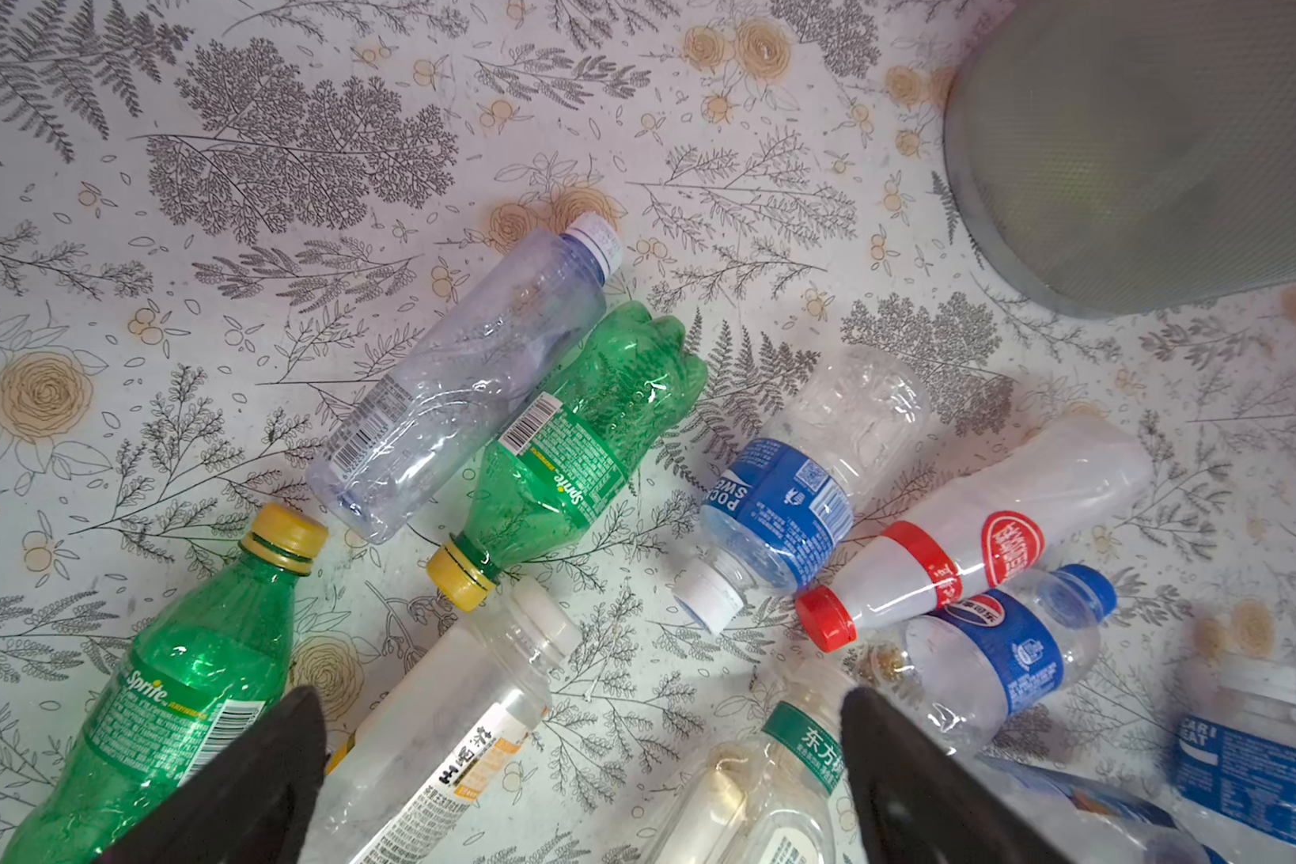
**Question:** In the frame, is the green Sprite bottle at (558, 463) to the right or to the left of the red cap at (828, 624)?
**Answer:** Left.

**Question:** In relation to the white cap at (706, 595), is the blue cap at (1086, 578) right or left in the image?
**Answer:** Right.

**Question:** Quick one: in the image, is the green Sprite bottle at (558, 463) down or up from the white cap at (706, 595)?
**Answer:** Up.

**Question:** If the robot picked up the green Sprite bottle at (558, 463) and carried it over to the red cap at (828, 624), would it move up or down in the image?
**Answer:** Down.

